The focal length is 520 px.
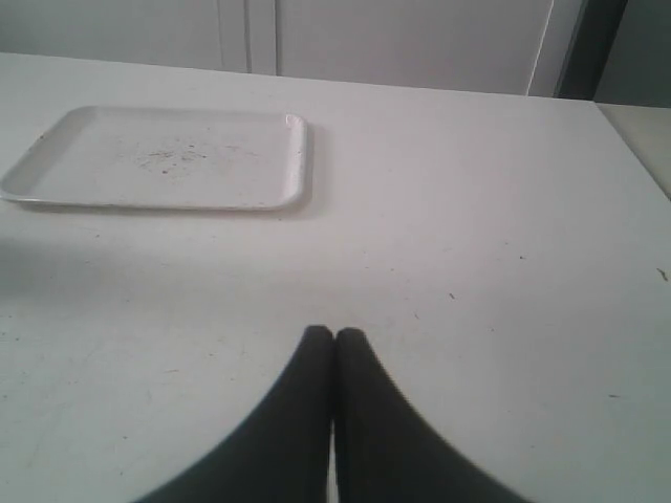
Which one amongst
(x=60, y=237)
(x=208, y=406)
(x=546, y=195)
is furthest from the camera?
(x=546, y=195)

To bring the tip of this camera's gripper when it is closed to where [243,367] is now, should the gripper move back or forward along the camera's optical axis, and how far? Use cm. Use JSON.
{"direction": "forward", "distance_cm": 18.8}

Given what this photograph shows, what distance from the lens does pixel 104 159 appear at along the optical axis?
0.496m

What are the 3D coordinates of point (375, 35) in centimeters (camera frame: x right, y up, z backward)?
(8.8, 41.2, -109.9)

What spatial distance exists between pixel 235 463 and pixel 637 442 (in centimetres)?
29.0

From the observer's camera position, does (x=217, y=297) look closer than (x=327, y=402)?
No

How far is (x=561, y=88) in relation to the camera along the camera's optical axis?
1076 millimetres

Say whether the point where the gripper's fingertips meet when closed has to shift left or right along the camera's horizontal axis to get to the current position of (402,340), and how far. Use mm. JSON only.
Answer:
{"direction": "right", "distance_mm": 44}

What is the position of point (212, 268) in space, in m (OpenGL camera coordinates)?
(-0.089, -0.029, -0.378)

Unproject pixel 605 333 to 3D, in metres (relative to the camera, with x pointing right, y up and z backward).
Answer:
(0.179, -0.069, -0.344)

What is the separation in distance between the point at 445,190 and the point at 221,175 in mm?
209

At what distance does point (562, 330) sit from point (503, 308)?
0.039 metres

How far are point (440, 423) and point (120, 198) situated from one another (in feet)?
1.048

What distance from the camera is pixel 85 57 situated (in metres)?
1.199

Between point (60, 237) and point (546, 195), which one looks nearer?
point (60, 237)

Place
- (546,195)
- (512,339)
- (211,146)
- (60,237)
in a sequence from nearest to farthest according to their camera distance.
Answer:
(512,339), (60,237), (546,195), (211,146)

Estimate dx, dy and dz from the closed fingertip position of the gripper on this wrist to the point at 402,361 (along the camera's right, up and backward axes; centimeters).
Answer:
(4.2, -4.9, -19.7)

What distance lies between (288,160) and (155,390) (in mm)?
275

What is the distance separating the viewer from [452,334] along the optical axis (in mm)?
336

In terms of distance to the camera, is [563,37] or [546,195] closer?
[546,195]

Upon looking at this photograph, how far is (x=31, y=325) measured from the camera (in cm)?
32.8

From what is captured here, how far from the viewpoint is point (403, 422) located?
7.9cm

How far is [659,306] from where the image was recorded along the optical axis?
1.205ft

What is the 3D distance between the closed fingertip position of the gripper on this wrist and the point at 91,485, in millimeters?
195

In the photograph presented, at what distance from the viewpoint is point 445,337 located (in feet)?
1.096

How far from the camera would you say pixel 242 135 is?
0.552m
